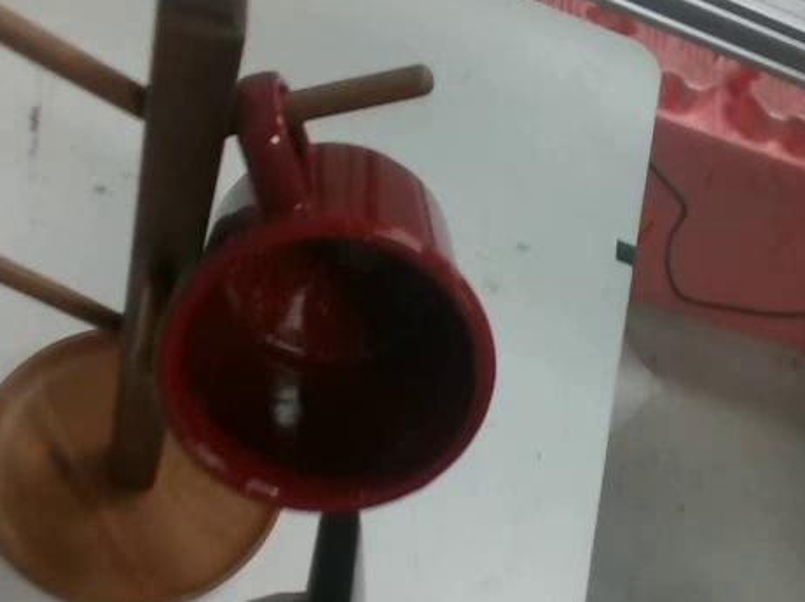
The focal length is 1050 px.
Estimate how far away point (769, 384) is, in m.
1.411
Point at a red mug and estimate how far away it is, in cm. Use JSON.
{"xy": [325, 356], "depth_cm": 40.0}
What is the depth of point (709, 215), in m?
1.260
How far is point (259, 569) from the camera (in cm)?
52.2
